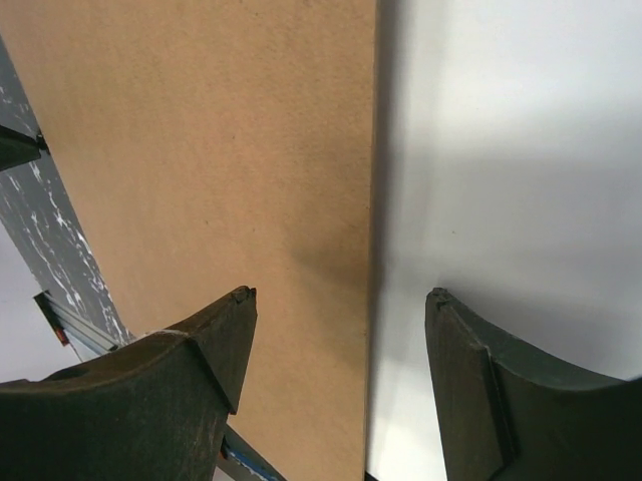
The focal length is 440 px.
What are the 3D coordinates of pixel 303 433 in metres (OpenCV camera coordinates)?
(-0.010, 0.110, 0.248)

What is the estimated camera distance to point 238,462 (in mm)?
421

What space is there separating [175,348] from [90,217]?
0.293 meters

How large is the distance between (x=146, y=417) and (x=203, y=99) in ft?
0.427

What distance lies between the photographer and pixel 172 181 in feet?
0.732

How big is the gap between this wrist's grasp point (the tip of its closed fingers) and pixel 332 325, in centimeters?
3.3

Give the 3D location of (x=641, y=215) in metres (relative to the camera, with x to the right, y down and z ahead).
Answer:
(0.074, -0.006, 0.094)

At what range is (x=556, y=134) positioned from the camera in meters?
0.100

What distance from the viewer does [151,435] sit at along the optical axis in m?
0.077

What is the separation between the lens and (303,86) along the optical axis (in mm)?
135

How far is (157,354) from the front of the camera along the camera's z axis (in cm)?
8.9

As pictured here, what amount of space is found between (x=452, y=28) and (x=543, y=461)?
9.7 cm

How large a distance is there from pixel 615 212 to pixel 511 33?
1.93 inches

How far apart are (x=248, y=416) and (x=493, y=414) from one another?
0.260 m

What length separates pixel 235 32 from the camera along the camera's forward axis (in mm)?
144

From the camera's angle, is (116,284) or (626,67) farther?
(116,284)

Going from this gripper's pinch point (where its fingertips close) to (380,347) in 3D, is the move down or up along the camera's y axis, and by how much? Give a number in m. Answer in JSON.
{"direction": "down", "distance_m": 0.024}

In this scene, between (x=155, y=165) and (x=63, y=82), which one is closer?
(x=155, y=165)

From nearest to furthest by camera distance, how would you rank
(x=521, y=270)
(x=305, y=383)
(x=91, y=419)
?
(x=91, y=419), (x=521, y=270), (x=305, y=383)

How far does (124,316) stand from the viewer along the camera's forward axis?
1.364 ft

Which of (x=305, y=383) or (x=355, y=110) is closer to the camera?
(x=355, y=110)

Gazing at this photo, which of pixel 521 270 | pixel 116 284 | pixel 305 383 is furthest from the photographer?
pixel 116 284

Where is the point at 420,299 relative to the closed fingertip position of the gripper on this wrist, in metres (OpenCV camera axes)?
(0.029, 0.001, 0.001)

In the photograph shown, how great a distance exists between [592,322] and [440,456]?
4.18 inches

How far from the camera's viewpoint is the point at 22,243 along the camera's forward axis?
579 mm

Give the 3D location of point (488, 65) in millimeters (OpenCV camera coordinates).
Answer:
(41, -43, 104)

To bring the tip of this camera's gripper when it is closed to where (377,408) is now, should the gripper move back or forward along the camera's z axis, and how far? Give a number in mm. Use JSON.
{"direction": "forward", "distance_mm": 48}
